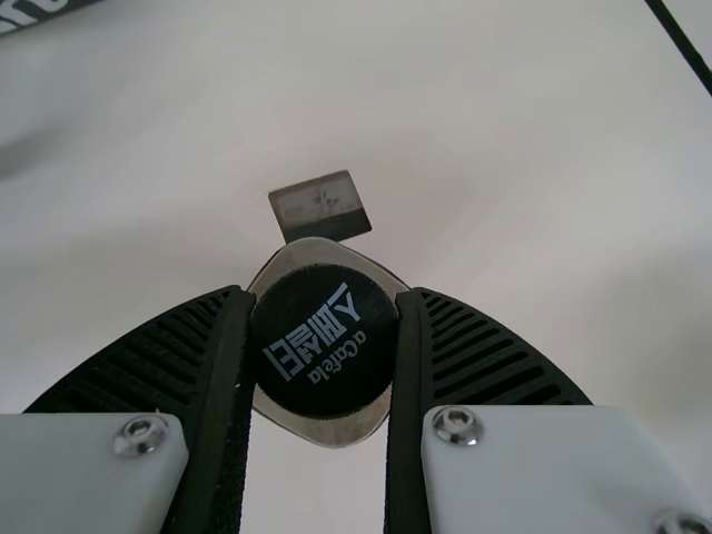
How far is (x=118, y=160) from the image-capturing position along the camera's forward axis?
0.30m

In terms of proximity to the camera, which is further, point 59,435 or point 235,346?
point 235,346

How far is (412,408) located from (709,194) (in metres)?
0.41

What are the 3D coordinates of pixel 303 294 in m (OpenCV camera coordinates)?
(-0.013, 0.008, 0.107)

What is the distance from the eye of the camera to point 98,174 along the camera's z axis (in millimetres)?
296

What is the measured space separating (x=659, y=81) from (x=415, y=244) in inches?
11.32

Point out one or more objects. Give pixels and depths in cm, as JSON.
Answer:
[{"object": "rounded black-capped bottle", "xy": [323, 339], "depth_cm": 10.6}]

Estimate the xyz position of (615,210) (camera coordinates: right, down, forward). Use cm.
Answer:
(20.7, -3.9, 34.3)

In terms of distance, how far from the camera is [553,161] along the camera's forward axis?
0.35 m

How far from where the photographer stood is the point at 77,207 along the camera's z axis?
287 mm

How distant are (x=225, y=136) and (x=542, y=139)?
0.25 meters

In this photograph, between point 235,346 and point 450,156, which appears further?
point 450,156

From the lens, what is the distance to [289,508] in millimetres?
251

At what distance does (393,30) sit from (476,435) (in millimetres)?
375

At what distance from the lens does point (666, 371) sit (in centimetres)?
30.8

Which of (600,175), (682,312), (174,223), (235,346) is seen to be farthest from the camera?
(600,175)

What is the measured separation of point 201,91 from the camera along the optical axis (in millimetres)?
325

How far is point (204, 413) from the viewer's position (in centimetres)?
7.8
